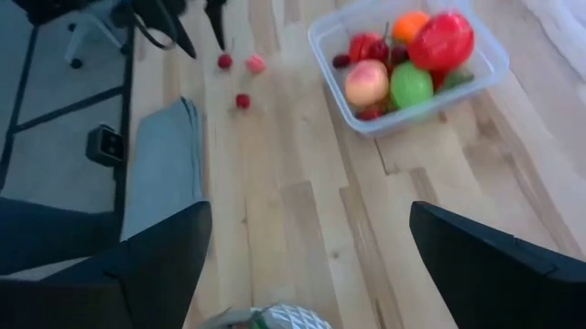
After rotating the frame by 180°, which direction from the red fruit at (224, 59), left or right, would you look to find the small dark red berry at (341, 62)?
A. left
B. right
A
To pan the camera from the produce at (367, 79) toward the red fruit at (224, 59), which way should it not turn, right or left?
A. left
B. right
B
